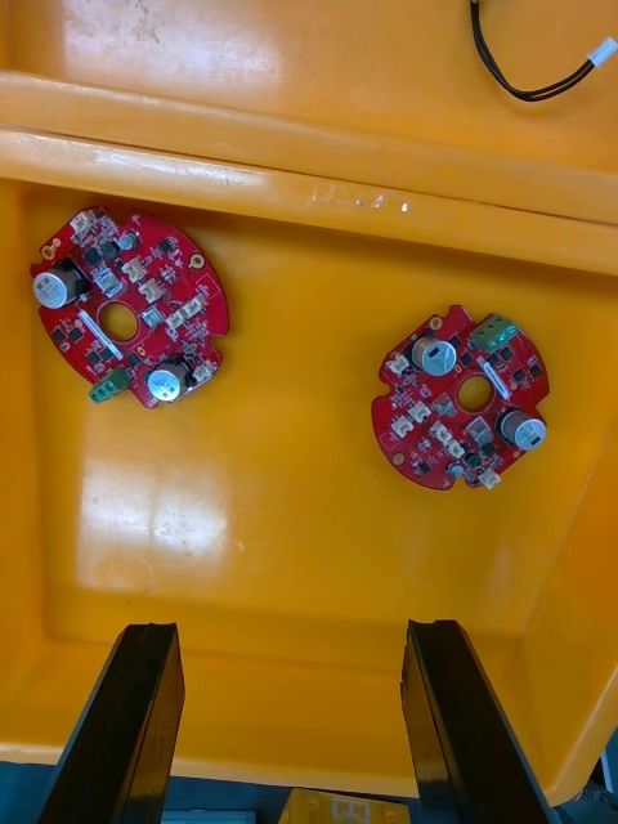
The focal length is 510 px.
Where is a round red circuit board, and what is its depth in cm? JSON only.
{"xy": [425, 430], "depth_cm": 25.0}
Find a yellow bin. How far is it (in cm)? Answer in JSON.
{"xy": [331, 187], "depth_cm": 16.3}
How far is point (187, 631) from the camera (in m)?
0.320
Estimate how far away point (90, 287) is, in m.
0.232
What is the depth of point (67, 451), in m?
0.271
